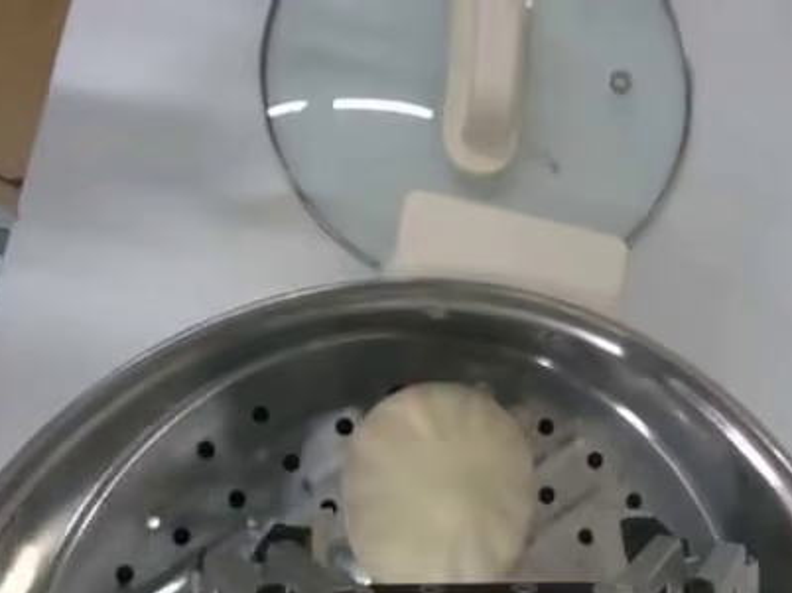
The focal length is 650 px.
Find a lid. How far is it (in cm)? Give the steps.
Pixel: (570, 75)
Edge pixels: (270, 132), (686, 132)
Span in the image = 686 - 270 = 416 px
Physical span: about 27.3 cm
Depth = focal length * physical span / span in the image = 650 * 27.3 / 416 = 42.7 cm
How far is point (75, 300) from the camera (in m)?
0.402
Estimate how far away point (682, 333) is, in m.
0.423
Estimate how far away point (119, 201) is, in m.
0.410
